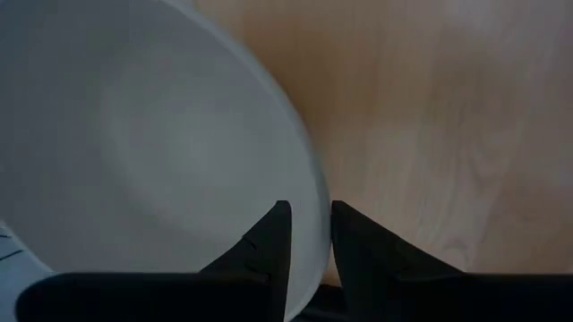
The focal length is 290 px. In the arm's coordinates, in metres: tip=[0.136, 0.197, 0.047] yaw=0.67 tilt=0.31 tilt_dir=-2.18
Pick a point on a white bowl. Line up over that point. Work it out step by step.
White bowl: pixel (134, 153)
Where the gripper would land: (337, 158)
Error right in the image ≈ -0.119 m
Error up in the image ≈ -0.004 m
Image right, in the arm's axes = (cos(yaw), sin(yaw)) = (cos(0.67), sin(0.67)) = (0.784, 0.621)
Image up, in the arm's axes = (-sin(yaw), cos(yaw)) = (-0.621, 0.784)
Move = error right × image right + error up × image up = -0.119 × (0.784, 0.621) + (-0.004) × (-0.621, 0.784) = (-0.091, -0.077) m
Goal = tip + move = (0.136, 0.197) + (-0.091, -0.077) = (0.045, 0.120) m
Length of the move = √((-0.091)² + (-0.077)²) = 0.119 m
Lined up already (within 0.02 m)? 0.119 ≥ 0.02, so no
